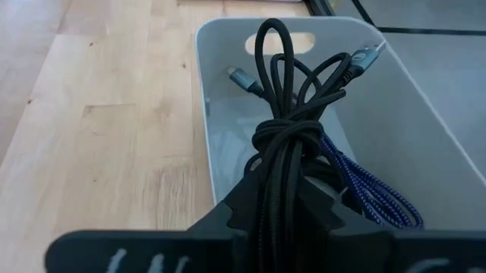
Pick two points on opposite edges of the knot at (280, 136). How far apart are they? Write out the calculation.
Real span: about 2.6 cm
Endpoints: (255, 134), (319, 140)
Span in pixels = sqrt((319 - 255)^2 + (140 - 134)^2) = 64 px
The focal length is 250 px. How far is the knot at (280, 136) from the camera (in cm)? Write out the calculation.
Depth = focal length * real span / span in pixels = 250 * 2.6 / 64 = 10.2 cm
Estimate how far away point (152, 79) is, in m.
0.24
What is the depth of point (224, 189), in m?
0.19
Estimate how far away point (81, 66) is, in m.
0.24
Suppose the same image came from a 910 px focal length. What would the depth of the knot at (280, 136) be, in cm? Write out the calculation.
Depth = focal length * real span / span in pixels = 910 * 2.6 / 64 = 37.0 cm
